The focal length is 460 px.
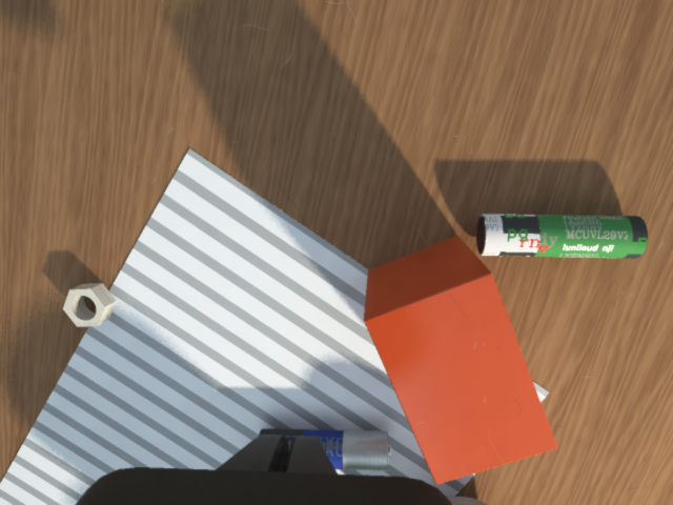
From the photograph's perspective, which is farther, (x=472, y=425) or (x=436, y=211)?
(x=436, y=211)

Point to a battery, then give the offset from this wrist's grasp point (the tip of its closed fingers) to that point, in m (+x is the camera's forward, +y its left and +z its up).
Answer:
[347,447], offset (0.076, -0.020, -0.033)

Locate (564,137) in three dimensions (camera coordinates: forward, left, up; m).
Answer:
(0.199, -0.099, 0.050)

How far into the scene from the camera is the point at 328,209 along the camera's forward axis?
0.706 feet

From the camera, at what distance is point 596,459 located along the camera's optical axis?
0.757ft

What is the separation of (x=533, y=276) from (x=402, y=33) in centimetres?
12.3

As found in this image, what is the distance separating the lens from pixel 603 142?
198 mm

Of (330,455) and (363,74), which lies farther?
(330,455)

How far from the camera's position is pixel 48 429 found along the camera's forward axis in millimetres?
256

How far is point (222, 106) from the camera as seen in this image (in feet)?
0.686

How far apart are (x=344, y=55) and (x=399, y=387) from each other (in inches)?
5.50

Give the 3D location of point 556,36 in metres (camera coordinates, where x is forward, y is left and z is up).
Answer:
(0.190, -0.091, 0.090)

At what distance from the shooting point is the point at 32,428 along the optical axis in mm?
257

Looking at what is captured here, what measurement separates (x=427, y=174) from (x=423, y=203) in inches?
0.53

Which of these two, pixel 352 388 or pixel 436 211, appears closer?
pixel 436 211

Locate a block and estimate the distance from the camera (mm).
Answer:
(454, 361), 155 mm

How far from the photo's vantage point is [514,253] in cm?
19.6

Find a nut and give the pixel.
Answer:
(81, 309)

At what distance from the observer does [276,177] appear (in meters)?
0.214

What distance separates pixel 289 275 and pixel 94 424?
14.2 cm
